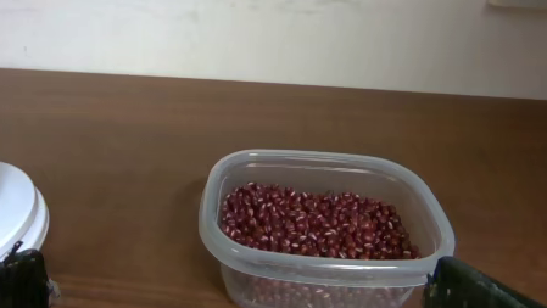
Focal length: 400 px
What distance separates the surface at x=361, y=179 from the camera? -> Maybe 32.6 cm.
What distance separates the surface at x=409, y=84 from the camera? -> Maybe 62.5 cm.
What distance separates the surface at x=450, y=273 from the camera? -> Maybe 9.2 cm.
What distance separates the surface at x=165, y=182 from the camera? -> Maybe 39.2 cm.
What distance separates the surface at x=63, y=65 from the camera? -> Maybe 58.9 cm.
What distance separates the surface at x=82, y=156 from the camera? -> Maybe 41.4 cm.
